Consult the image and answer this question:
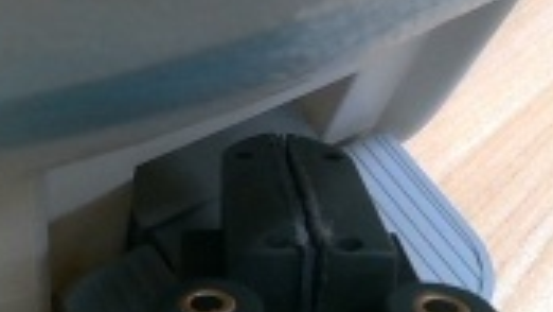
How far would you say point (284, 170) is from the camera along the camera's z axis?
0.306 ft

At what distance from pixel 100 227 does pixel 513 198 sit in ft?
0.311

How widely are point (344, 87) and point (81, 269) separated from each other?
0.148 feet

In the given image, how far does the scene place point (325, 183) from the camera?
9.0 centimetres

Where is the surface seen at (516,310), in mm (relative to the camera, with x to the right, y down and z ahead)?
(45, 29, 134)

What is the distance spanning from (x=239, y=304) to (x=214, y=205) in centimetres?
3.8

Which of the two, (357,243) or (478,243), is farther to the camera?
(478,243)

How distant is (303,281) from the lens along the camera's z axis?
77 millimetres

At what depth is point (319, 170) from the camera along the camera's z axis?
0.093 m

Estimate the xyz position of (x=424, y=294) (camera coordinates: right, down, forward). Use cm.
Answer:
(1.5, 1.4, 7.3)

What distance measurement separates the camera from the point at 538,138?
0.532ft

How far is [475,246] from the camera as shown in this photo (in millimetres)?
107

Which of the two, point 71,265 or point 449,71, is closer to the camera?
point 71,265

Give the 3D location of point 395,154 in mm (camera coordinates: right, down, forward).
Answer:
(20, 0, 121)

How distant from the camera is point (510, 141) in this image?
16.0 centimetres

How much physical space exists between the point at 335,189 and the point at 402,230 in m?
0.021

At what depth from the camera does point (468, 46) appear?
0.390 ft

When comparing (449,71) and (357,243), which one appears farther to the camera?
(449,71)

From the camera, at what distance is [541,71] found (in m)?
0.177

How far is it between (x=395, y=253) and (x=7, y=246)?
46 mm

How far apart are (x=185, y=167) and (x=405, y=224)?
0.035 metres
